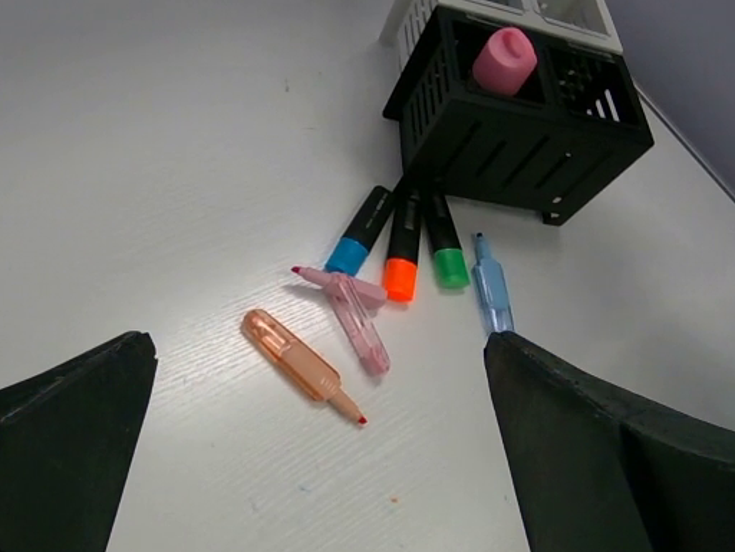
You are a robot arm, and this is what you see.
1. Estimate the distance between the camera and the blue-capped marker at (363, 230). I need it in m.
Around 0.483 metres
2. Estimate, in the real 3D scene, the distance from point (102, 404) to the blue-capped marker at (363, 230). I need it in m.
Around 0.375 metres
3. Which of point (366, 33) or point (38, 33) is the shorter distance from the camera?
Point (38, 33)
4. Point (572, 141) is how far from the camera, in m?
Around 0.467 metres
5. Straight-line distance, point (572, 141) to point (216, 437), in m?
Around 0.359 metres
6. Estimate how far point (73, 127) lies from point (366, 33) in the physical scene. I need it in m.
Around 0.331 metres
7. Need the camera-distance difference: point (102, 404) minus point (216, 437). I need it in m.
Around -0.257 metres
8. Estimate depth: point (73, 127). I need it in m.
Around 0.444 metres
